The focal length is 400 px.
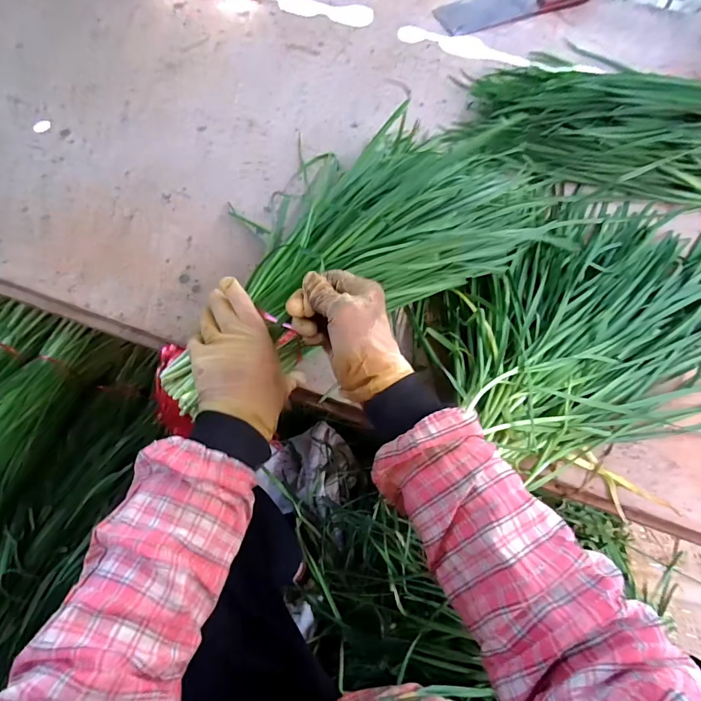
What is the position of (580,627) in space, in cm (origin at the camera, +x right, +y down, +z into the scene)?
(13.2, 16.1, 23.2)

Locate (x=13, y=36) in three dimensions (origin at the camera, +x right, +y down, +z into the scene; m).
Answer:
(-0.555, -0.512, 0.644)

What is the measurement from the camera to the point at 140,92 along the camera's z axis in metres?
0.63

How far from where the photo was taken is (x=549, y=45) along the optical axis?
28.11 inches

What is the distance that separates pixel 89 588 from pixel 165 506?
0.209 ft

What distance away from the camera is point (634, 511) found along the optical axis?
44.1cm

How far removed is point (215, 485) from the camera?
0.28m

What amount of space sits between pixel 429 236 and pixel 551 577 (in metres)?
0.32

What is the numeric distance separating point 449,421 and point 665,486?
0.33m

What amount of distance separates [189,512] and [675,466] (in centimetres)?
50.5

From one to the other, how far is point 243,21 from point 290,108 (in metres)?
0.22

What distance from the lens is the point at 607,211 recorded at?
23.62 inches

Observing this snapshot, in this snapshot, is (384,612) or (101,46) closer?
(384,612)

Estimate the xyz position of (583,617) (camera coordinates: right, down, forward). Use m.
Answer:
(0.135, 0.157, 0.235)

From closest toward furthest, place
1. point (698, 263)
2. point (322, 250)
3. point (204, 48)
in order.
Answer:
1. point (322, 250)
2. point (698, 263)
3. point (204, 48)

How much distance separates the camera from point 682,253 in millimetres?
568

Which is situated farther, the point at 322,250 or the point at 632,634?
the point at 322,250

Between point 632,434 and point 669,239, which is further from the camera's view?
point 669,239

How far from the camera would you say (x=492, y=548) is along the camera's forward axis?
0.26 m

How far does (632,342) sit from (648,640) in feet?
1.09

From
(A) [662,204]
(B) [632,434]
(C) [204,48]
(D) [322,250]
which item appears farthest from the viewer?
(C) [204,48]

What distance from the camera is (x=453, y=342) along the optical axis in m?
0.45

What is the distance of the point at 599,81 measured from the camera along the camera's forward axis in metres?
0.59
